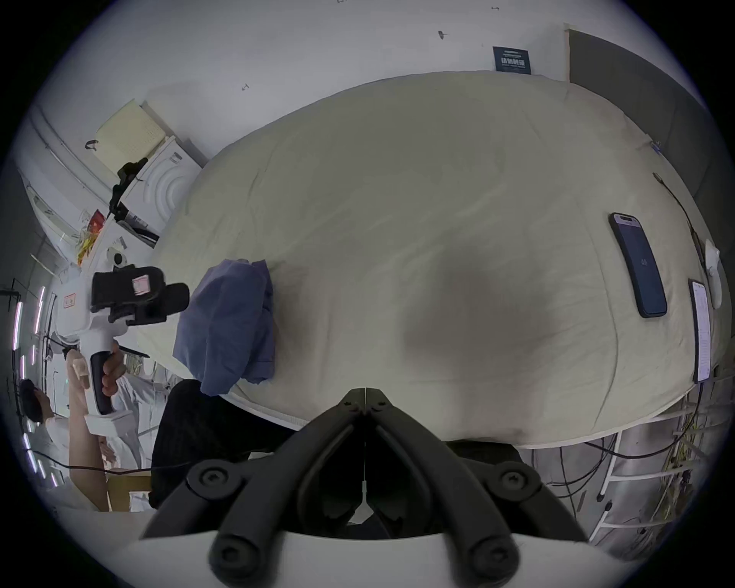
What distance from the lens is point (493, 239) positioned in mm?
214

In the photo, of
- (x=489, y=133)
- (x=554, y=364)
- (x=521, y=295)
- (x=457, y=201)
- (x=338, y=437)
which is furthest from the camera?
(x=489, y=133)

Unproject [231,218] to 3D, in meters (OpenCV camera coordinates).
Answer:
(-0.324, -0.182, 0.432)

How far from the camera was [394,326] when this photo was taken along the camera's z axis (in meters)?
0.217

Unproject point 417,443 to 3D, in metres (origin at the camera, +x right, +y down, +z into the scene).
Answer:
(0.016, 0.048, 0.059)

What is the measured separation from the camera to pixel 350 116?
46.8 centimetres

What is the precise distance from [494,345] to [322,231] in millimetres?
261

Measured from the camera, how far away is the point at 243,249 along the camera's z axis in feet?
1.174

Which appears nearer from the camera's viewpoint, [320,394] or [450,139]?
[320,394]

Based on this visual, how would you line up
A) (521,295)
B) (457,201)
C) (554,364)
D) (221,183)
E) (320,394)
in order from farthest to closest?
(221,183)
(457,201)
(320,394)
(521,295)
(554,364)

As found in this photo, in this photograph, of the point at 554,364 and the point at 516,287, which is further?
the point at 516,287

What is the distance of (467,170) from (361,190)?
162 millimetres

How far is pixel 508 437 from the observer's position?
14.1cm

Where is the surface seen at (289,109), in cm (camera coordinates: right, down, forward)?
(-41.2, -98.3, 83.0)

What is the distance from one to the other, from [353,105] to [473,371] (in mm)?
758

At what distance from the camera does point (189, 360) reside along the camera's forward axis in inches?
7.39

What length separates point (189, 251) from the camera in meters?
0.464

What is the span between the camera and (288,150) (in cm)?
48.7

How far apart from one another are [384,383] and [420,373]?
36mm

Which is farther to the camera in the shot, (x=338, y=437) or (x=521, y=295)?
(x=521, y=295)

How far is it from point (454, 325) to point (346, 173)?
307mm

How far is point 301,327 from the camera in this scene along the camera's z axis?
0.829 ft

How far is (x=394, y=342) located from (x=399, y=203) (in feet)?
0.596
